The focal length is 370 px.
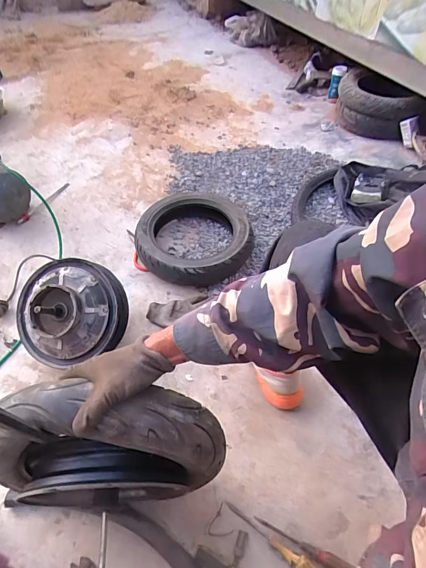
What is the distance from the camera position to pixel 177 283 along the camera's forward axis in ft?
3.499

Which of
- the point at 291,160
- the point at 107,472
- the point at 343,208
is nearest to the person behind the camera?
the point at 107,472

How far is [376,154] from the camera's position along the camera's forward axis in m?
1.460

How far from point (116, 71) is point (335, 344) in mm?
2088

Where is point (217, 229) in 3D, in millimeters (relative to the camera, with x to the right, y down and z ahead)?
(12, -184, 1231)

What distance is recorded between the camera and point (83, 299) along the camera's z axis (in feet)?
2.726

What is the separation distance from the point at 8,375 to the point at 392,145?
155.6 centimetres

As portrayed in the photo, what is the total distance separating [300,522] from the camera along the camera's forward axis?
718mm

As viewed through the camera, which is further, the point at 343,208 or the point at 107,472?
the point at 343,208

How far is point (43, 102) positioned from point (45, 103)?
1.7cm

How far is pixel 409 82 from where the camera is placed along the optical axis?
1375mm

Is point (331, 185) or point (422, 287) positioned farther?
point (331, 185)

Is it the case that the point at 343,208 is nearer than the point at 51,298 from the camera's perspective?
No

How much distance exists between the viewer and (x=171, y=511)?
2.363ft

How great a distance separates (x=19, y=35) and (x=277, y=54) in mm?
1504

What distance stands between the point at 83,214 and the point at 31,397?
945mm

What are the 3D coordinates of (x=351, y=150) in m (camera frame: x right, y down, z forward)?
(0.552, -0.533, 1.497)

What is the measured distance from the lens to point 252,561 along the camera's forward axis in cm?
67.4

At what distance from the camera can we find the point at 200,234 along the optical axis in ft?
4.035

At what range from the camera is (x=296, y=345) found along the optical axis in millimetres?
409

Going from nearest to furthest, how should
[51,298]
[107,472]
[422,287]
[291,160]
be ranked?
[422,287], [107,472], [51,298], [291,160]

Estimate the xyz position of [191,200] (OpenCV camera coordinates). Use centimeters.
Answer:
(-7.1, -27.5, 120.9)

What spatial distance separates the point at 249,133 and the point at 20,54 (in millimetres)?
1416
